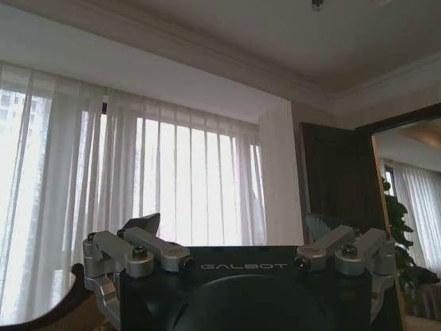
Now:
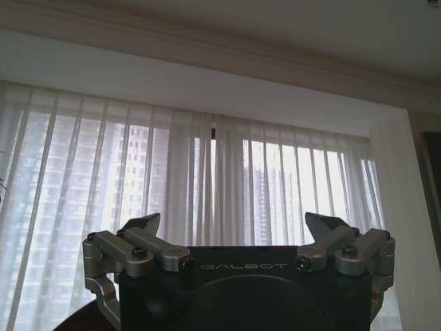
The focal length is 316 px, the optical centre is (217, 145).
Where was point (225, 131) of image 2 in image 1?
[118, 106]
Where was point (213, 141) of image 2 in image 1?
[103, 116]
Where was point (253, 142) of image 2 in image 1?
[147, 121]
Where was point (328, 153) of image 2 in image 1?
[221, 137]
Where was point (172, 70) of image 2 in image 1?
[55, 30]
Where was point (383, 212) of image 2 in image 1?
[264, 194]
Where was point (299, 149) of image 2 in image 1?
[193, 131]
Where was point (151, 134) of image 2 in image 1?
[28, 102]
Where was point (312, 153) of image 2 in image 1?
[206, 136]
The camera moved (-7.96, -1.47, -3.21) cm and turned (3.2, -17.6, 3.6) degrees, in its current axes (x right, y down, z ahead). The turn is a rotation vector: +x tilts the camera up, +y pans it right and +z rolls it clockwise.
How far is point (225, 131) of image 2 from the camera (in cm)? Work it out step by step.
Same point in image 1: (118, 106)
Lens distortion: small
Corrected for the turn = (118, 106) rotated by (-3.2, 17.6, -3.6) degrees = (217, 128)
Shift in x = 217 − 225 = -8 px, too small to triangulate
Estimated depth ≈ 289.2 cm
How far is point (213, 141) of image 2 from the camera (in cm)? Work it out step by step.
Same point in image 1: (103, 116)
Lens distortion: small
Corrected for the turn = (103, 116) rotated by (-3.2, 17.6, -3.6) degrees = (204, 139)
Shift in x = 204 − 213 = -9 px, too small to triangulate
Estimated depth ≈ 285.4 cm
